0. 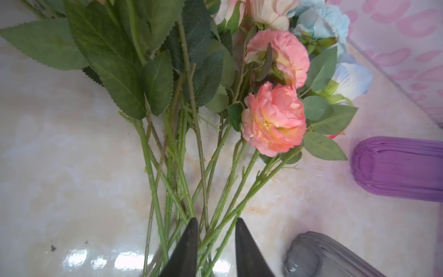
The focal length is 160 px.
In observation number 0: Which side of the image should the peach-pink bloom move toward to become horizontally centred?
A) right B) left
B

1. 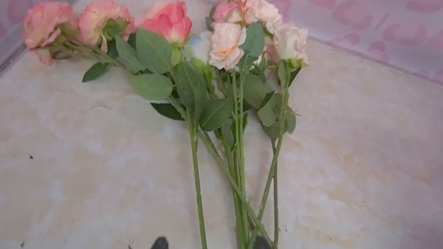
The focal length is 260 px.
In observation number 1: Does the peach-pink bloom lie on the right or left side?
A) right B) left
B

